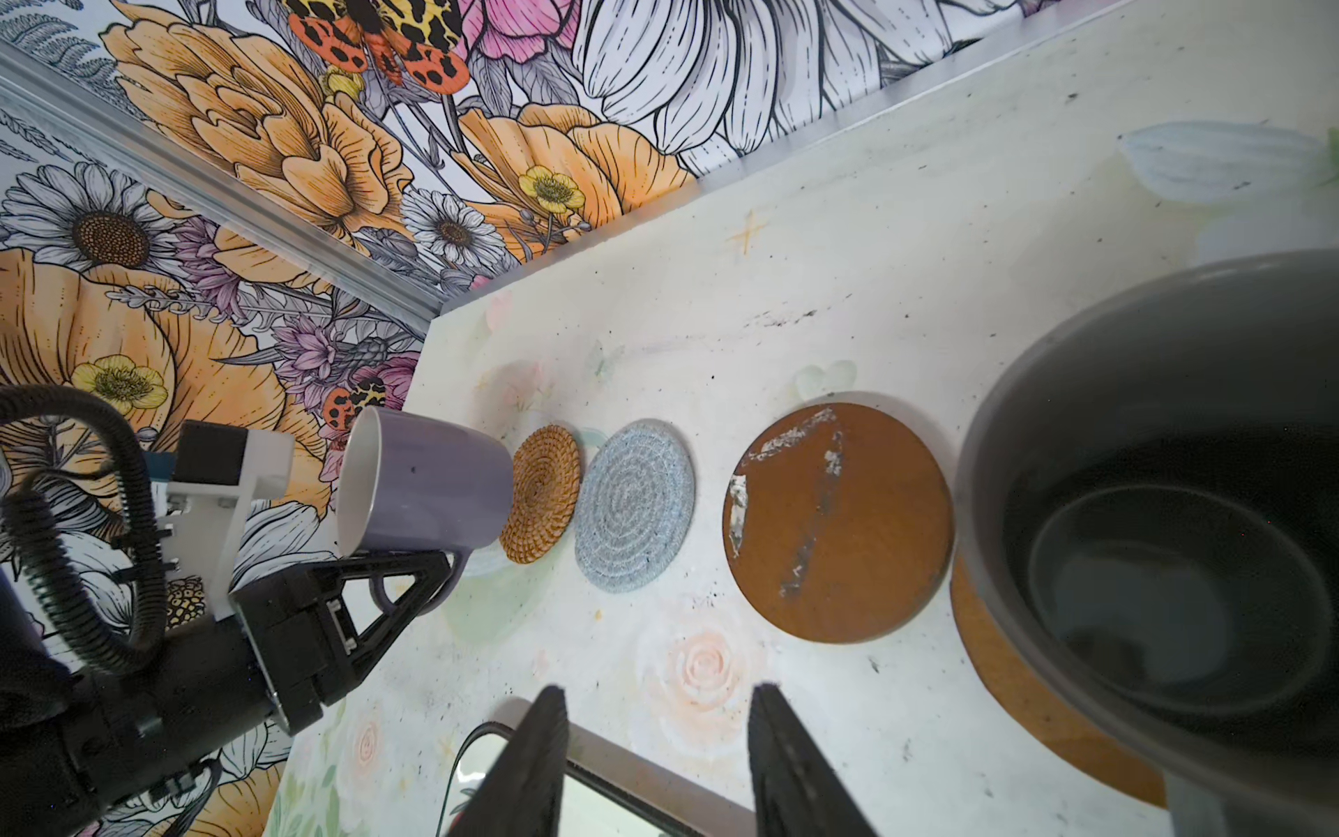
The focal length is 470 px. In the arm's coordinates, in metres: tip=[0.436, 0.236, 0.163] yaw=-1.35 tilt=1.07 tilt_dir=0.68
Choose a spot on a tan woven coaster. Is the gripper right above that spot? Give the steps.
Tan woven coaster: pixel (542, 492)
Going straight down, the gripper lands at: (874, 693)
Gap right in the image ≈ -0.230 m
Gap up in the image ≈ 0.136 m
Image right, in the arm's axes = (cos(yaw), sin(yaw)) = (cos(-1.35), sin(-1.35)) = (0.219, -0.976)
Image up, in the arm's axes = (-sin(yaw), cos(yaw)) = (0.976, 0.219)
Move = gap right * image right + gap up * image up = -0.230 * (0.219, -0.976) + 0.136 * (0.976, 0.219) = (0.082, 0.254) m
Goal = tip + move = (0.436, 0.236) + (0.082, 0.254) = (0.518, 0.490) m
Length of the move = sqrt(0.082^2 + 0.254^2) = 0.267 m
Lined up (within 0.02 m)? 0.267 >= 0.02, so no
